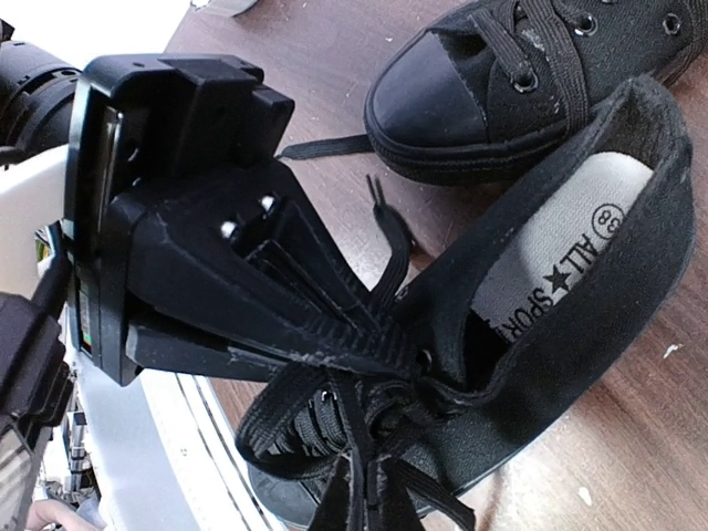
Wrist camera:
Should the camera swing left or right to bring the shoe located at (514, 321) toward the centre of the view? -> Right.
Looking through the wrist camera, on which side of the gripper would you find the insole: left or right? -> Right.
